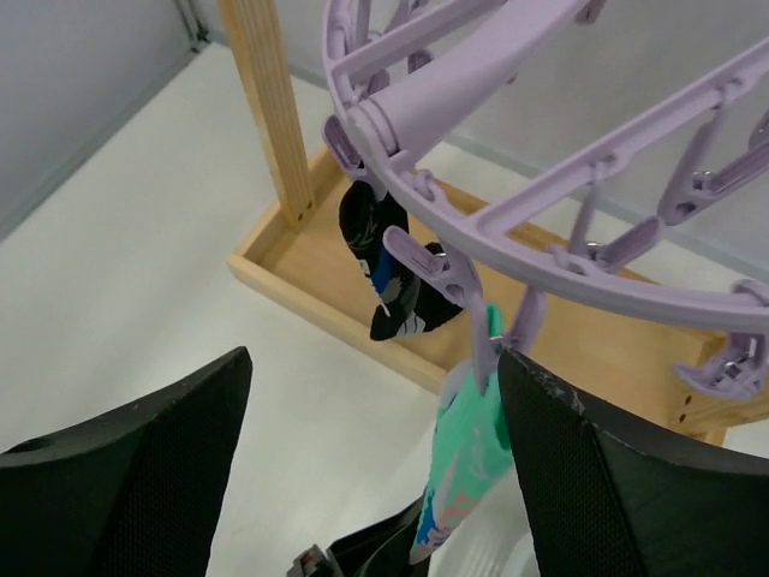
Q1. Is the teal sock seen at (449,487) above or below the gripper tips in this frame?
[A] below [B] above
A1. [A]

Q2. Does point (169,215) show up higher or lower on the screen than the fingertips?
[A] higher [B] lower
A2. [A]

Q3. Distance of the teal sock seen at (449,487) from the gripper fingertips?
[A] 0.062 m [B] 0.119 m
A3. [B]

